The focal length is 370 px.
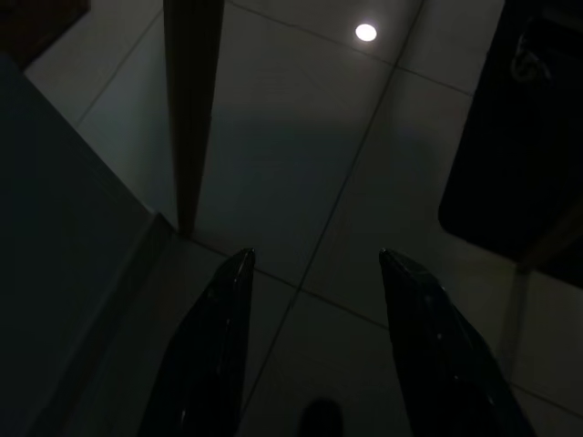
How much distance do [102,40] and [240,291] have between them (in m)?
0.997

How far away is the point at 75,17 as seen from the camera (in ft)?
2.879

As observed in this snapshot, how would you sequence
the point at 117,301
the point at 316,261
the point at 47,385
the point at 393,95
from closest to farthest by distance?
the point at 47,385 → the point at 117,301 → the point at 316,261 → the point at 393,95

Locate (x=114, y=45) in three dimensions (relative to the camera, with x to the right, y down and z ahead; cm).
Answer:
(-42.2, -40.6, 87.1)

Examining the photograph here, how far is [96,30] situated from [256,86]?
40.9 cm

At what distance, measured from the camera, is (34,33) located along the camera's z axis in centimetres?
83.0

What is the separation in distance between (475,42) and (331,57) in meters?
0.372

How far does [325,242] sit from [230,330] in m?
0.681

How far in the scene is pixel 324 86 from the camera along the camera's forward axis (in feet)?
2.861

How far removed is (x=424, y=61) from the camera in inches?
35.66

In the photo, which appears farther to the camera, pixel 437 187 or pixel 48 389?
pixel 437 187

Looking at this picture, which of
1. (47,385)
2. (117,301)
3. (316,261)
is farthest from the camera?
(316,261)

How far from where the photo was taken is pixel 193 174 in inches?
20.28

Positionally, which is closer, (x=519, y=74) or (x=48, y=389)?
(x=48, y=389)

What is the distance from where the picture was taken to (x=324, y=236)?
759mm

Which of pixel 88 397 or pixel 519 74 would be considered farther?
pixel 519 74

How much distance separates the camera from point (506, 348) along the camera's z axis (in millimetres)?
705

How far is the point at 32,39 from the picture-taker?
833 millimetres

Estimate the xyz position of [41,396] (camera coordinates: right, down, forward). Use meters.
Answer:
(-0.349, 0.248, 0.513)

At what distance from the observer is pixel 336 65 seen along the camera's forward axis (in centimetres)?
89.2

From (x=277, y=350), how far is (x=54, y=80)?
0.766m

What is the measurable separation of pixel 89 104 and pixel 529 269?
0.999m

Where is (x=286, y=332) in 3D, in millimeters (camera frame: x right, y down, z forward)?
(-13, 211, 683)
